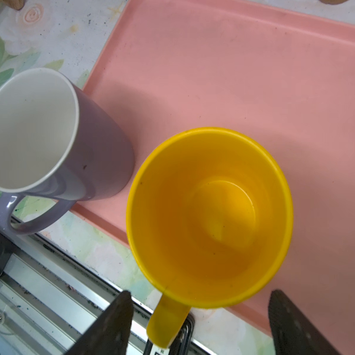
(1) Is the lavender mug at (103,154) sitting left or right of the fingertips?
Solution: left
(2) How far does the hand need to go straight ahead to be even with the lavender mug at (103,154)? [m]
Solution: about 0.096 metres
